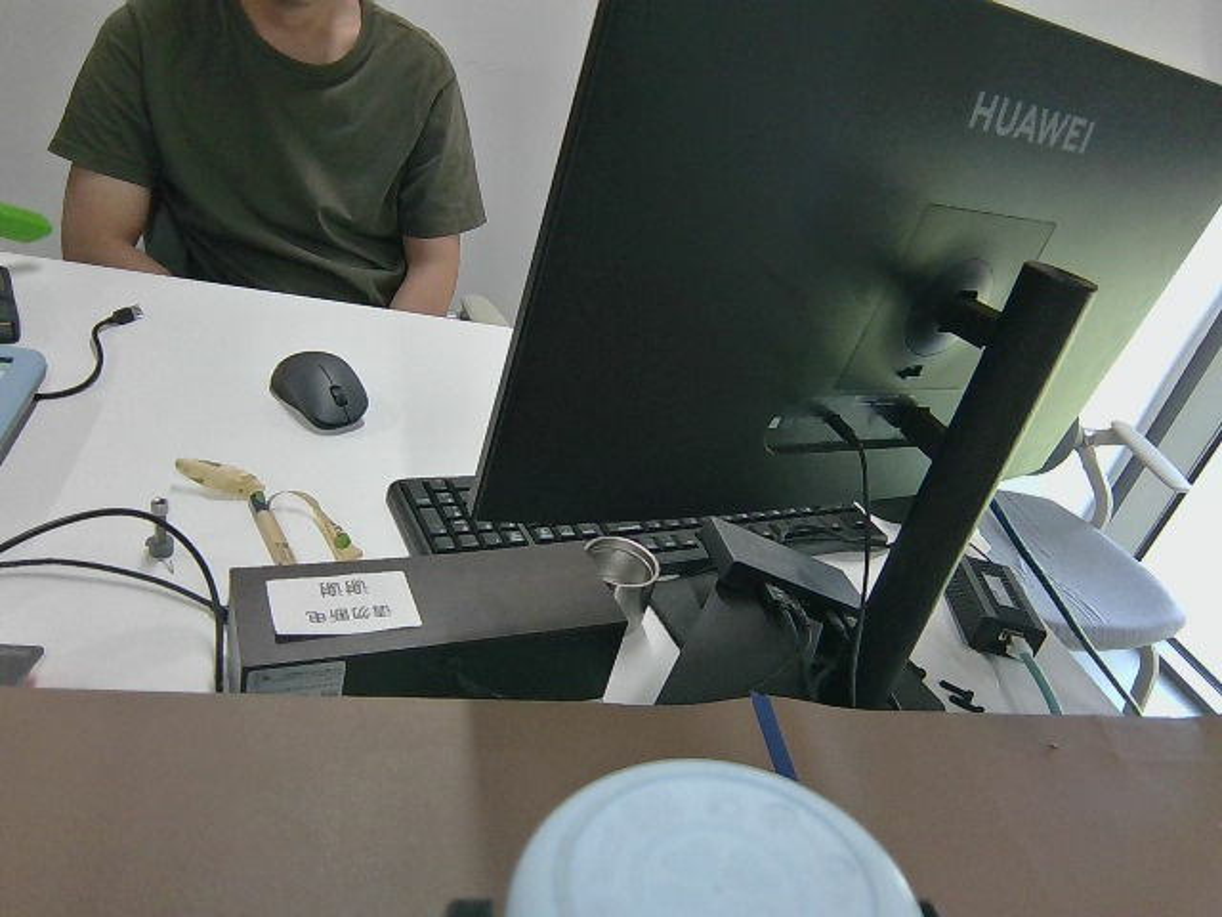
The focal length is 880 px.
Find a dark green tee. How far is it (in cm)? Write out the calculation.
Location: (291, 170)
Edge pixels: (52, 151), (470, 151)
Size in pixels = 470 - 52 = 418 px
True size ≈ 51.5 cm
Depth = focal length × true size / size in pixels = 880 × 51.5 / 418 = 108.4 cm
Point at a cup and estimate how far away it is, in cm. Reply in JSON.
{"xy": [625, 564], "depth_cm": 65.3}
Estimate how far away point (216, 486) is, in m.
0.666
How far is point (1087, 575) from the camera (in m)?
1.553
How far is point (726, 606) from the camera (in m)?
0.634
